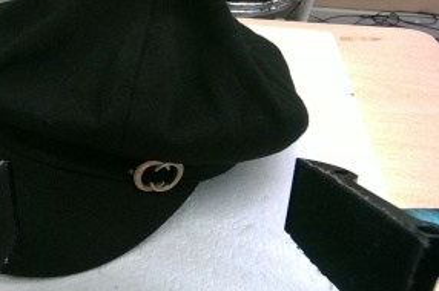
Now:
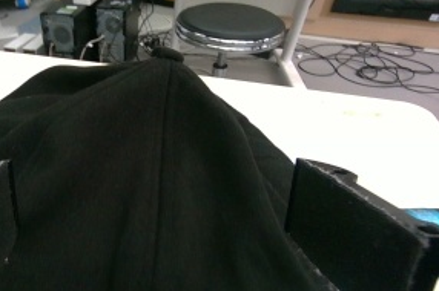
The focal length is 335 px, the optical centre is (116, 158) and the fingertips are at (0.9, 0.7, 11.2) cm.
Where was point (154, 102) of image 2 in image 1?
out of view
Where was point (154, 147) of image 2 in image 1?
[142, 15]
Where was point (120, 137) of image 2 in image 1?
[112, 6]
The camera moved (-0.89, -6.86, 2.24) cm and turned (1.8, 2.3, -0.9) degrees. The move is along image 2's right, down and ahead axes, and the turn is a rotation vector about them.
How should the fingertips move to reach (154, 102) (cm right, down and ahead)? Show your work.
In image 1: out of view, so can't triangulate
Depth ≈ 17.2 cm
Right of the camera = (x - centre x) * depth / focal length = (154 - 116) * 17.2 / 335 = 2.0 cm
Down from the camera = (y - centre y) * depth / focal length = (102 - 158) * 17.2 / 335 = -2.9 cm
From the fingertips = (right, down, depth) - fingertips = (2.0, -2.9, 17.2) - (0.9, 0.7, 11.2) = (1.1, -3.6, 6.0) cm
Between the fingers? no
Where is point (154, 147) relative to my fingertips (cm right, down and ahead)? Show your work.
In image 1: (142, 15)
Lens distortion: small
With the camera's turn undone = (142, 15) rotated by (-1.8, -2.3, 0.9) degrees = (130, 28)
Parallax in y = 28 - 147 = -119 px
Pixels from centre = 28 - 158 = -130 px
Depth = (focal length * move down - pixels from centre * move ahead) / parallax = (335 * (-6.86) - (-130) * 2.24) / (-119) = (-2298.1 - (-291.2)) / (-119) = -2006.9 / (-119) = 16.9 cm
Right of the camera = (x - centre x) * depth / focal length = (154 - 116) * 16.9 / 335 = 1.9 cm
Down from the camera = (y - centre y) * depth / focal length = (147 - 158) * 16.9 / 335 = -0.6 cm
From the fingertips = (right, down, depth) - fingertips = (1.9, -0.6, 16.9) - (0.9, 0.7, 11.2) = (1.0, -1.3, 5.7) cm
Between the fingers? no
